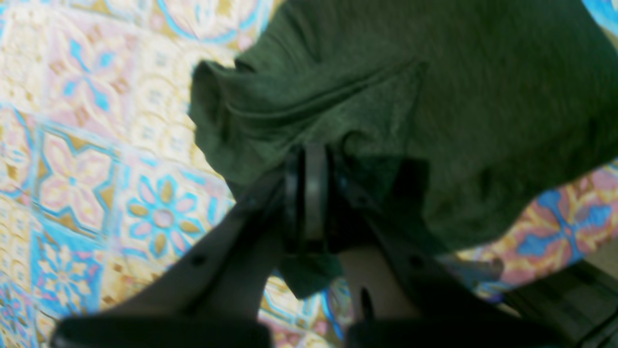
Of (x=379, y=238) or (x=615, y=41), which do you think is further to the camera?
(x=615, y=41)

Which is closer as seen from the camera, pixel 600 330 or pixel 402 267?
pixel 402 267

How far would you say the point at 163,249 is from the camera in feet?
0.697

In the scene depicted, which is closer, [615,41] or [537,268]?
[615,41]

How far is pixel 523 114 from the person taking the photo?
0.135 m

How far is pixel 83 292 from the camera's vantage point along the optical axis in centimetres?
23.1

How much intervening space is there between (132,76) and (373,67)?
0.182 meters

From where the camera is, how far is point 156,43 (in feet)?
0.637

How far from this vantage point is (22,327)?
25.4 centimetres

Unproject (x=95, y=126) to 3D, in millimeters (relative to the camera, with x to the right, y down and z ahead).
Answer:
(-177, -40, 211)

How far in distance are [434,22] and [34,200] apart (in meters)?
0.341

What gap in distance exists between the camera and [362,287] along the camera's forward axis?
0.081 metres

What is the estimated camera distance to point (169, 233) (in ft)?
0.689

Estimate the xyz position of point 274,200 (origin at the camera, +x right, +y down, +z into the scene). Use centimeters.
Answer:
(-1.3, 0.8, 8.8)

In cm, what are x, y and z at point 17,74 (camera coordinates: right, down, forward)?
(-25.3, -8.7, 21.8)

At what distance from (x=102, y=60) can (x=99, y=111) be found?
40 millimetres

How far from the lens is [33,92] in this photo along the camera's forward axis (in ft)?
0.712

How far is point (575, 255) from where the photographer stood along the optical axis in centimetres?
16.3

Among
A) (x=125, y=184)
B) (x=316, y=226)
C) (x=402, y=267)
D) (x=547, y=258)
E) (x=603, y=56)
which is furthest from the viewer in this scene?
(x=125, y=184)

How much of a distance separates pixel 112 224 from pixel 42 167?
83mm

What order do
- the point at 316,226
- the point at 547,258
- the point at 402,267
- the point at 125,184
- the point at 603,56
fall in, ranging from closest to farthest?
1. the point at 402,267
2. the point at 316,226
3. the point at 603,56
4. the point at 547,258
5. the point at 125,184

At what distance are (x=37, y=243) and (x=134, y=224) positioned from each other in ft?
0.360

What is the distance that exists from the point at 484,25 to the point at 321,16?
0.084 meters
